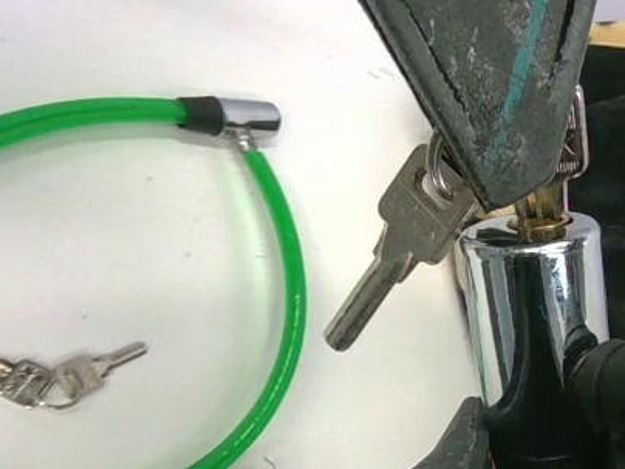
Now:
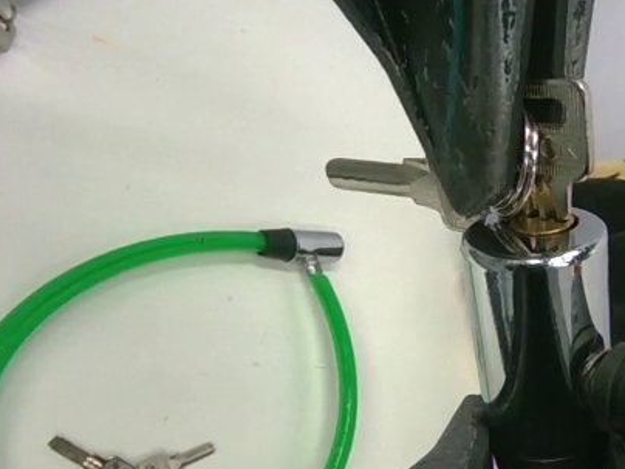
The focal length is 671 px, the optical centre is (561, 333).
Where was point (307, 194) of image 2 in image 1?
[228, 49]
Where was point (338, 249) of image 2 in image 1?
[274, 123]
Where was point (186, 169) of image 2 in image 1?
[78, 20]
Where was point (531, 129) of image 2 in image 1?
moved
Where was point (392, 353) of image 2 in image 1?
[343, 240]
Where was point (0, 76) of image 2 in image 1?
out of view
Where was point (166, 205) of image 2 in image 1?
[57, 64]
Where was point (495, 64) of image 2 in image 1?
moved
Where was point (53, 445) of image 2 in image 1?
out of view
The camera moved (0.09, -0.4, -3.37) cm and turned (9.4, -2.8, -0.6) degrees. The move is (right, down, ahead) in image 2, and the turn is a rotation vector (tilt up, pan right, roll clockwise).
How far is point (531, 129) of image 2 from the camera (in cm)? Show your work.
Same point in image 1: it moved, so can't triangulate
Depth by eye ≈ 10.4 cm
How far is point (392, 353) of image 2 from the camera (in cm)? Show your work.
Same point in image 1: (343, 240)
Lens distortion: small
Without the rotation = (343, 240) rotated by (-9.4, 2.8, 0.6) degrees = (381, 349)
Parallax in x = 381 - 392 = -11 px
Pixels from centre = 381 - 561 = -180 px
Depth = (focal length * move right - pixels from centre * move ahead) / parallax = (671 * 0.09 - (-180) * (-3.37)) / (-11) = (60.39 - 606.6) / (-11) = -546.21 / (-11) = 49.7 cm
